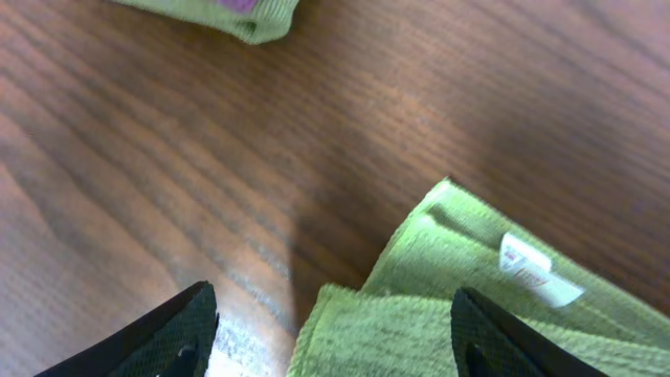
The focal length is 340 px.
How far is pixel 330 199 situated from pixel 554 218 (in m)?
0.097

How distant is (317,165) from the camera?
0.491 ft

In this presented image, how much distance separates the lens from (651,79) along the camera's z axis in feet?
0.529

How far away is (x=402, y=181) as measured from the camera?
5.83 inches

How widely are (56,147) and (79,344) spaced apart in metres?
0.086

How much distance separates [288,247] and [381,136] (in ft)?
0.209

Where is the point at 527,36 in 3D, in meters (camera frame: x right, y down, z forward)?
(0.097, -0.075, 0.167)

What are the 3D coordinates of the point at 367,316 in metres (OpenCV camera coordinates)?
(0.013, 0.045, 0.118)

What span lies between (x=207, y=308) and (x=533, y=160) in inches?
5.68

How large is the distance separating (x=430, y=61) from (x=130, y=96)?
14.3cm

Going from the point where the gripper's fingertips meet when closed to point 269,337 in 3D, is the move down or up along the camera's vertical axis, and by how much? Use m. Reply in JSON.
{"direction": "down", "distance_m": 0.024}

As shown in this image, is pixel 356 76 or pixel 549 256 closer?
pixel 549 256

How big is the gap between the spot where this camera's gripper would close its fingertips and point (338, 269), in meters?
0.044

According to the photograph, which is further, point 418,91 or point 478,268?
point 418,91

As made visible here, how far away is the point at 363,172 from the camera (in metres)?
0.149

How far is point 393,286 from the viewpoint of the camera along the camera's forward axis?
127 millimetres

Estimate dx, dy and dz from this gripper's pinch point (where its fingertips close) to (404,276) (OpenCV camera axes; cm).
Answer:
(2.8, -0.1, 3.3)

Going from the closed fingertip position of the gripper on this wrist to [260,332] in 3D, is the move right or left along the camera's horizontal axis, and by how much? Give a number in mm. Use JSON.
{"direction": "left", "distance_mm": 28}

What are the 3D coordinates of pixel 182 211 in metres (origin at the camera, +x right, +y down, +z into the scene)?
(-0.064, 0.010, 0.145)

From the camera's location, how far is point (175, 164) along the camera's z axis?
0.490 ft

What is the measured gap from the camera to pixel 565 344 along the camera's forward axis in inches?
4.66

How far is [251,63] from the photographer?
6.36 inches

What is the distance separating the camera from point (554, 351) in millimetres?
61
